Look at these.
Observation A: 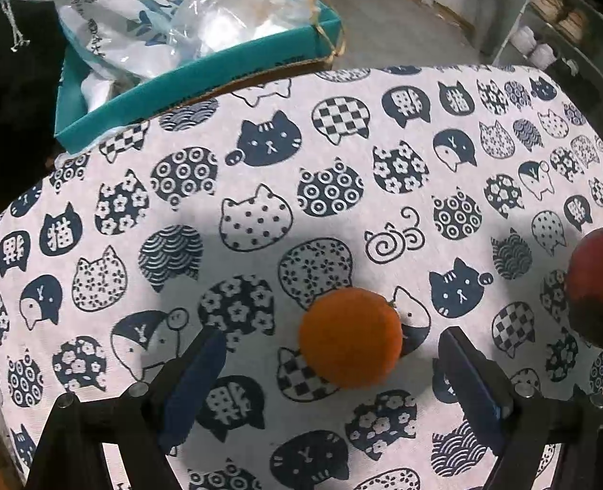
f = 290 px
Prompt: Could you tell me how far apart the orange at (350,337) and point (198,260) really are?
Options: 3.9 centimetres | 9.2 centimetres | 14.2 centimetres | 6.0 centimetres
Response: 9.2 centimetres

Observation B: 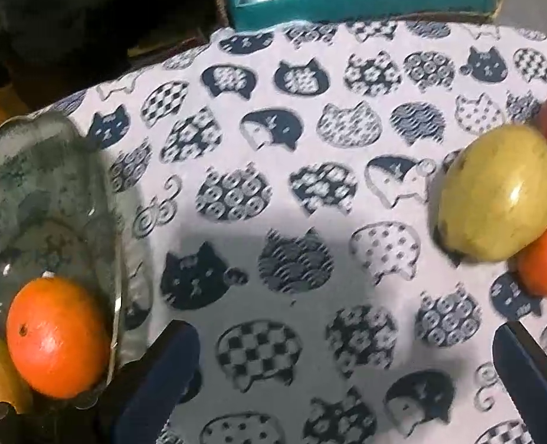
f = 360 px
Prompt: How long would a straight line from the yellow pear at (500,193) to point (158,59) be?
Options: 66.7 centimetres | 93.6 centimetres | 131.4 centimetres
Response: 66.7 centimetres

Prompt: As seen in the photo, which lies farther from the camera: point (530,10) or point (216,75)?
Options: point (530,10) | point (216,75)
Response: point (530,10)

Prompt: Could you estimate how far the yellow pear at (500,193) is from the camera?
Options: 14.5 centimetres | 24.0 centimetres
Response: 14.5 centimetres

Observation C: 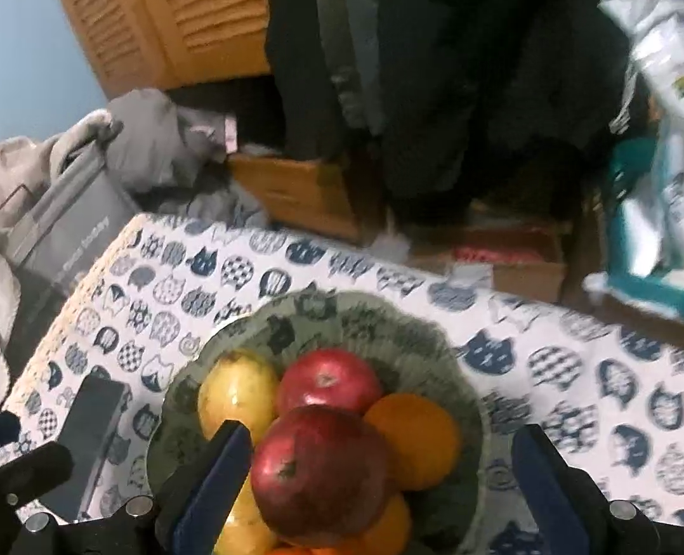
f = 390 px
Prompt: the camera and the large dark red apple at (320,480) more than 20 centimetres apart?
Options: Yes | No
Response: No

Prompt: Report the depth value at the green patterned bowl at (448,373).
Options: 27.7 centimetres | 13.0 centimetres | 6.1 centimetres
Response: 27.7 centimetres

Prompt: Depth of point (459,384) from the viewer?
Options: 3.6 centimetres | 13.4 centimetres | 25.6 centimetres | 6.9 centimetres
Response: 25.6 centimetres

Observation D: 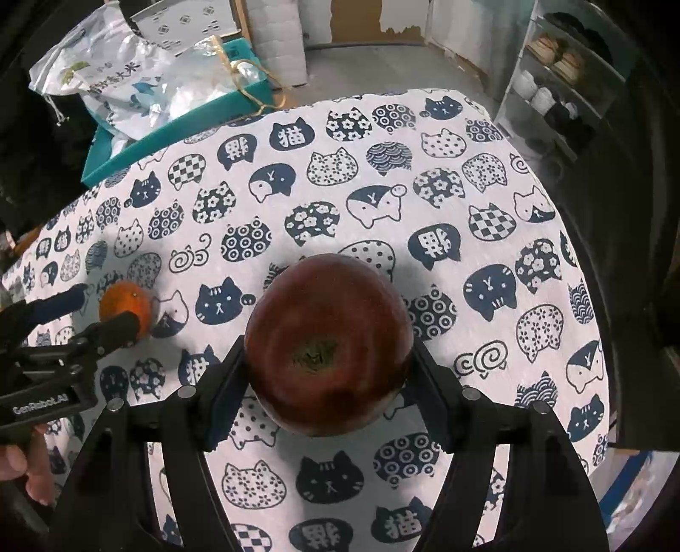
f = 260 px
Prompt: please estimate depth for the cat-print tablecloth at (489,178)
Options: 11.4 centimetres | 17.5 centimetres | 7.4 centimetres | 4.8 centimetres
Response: 17.5 centimetres

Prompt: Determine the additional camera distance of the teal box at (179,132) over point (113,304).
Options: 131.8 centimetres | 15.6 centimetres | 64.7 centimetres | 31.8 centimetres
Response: 15.6 centimetres

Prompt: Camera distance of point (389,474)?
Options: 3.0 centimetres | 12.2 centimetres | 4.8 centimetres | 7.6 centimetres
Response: 12.2 centimetres

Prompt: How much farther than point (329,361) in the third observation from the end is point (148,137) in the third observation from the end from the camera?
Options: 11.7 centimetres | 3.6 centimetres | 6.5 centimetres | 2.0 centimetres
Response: 6.5 centimetres

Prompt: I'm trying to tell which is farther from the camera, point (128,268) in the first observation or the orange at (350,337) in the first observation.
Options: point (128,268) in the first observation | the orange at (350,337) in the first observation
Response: point (128,268) in the first observation

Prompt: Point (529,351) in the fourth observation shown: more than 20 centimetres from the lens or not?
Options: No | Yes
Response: No

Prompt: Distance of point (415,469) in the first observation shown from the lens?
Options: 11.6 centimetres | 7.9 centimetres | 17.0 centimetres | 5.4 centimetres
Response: 11.6 centimetres

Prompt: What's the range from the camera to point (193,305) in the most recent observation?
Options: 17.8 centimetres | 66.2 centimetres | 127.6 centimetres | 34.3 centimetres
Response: 17.8 centimetres

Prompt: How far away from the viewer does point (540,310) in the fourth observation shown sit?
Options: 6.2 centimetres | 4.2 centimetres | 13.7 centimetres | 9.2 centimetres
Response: 13.7 centimetres

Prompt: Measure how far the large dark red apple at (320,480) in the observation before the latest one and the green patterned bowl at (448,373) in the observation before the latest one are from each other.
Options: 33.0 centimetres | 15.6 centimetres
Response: 15.6 centimetres

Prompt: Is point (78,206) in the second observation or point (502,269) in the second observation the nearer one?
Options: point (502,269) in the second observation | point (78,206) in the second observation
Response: point (502,269) in the second observation

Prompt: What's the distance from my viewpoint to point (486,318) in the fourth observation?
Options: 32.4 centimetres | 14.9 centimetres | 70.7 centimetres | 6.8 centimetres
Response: 14.9 centimetres

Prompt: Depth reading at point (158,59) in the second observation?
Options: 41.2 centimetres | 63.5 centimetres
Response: 63.5 centimetres

